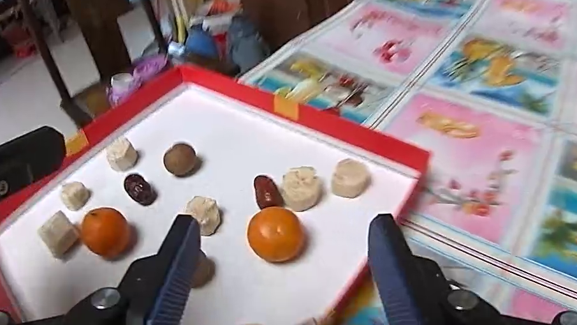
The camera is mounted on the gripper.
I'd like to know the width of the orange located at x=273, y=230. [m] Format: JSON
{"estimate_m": 0.030}
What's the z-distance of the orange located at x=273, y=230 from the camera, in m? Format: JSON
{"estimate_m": 0.205}
